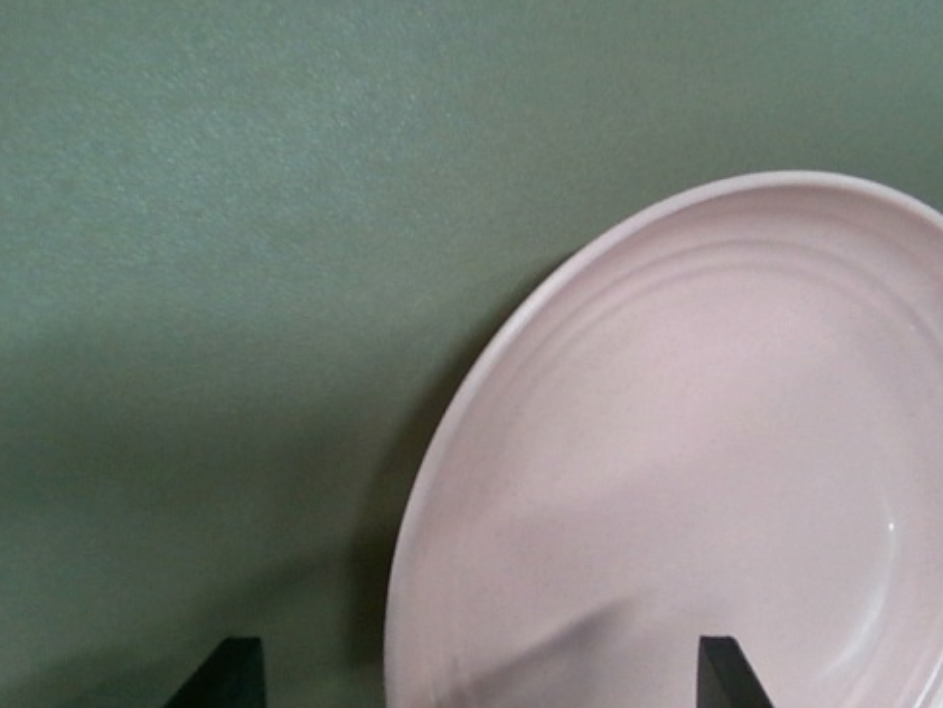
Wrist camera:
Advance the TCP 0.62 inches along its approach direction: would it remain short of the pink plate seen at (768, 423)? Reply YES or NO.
YES

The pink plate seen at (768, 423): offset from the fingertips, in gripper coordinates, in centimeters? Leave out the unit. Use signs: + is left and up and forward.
[-7.3, 4.6, 3.5]

